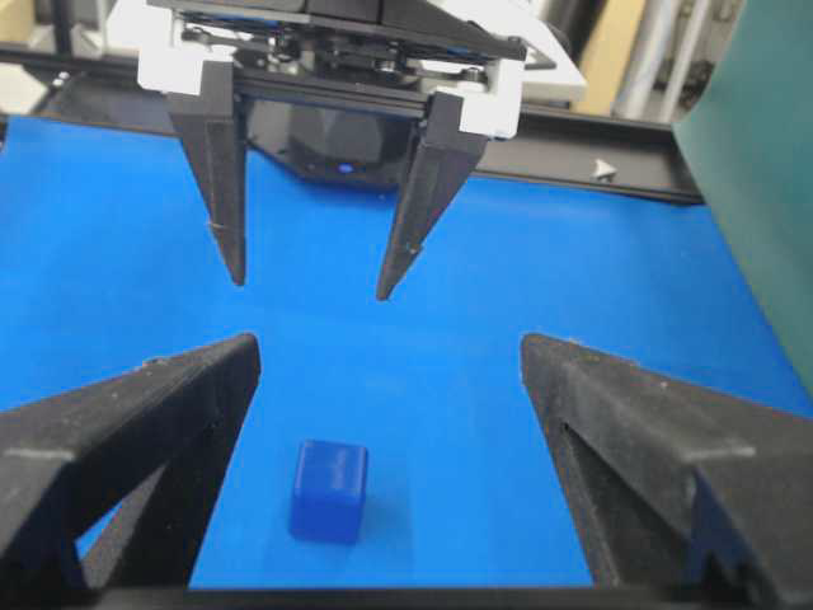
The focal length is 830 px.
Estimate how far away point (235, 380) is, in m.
0.143
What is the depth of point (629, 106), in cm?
259.1
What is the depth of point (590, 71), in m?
2.492
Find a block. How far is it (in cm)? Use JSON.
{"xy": [328, 489], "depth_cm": 42.8}
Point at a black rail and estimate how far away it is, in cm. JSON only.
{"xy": [546, 160], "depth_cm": 86.2}
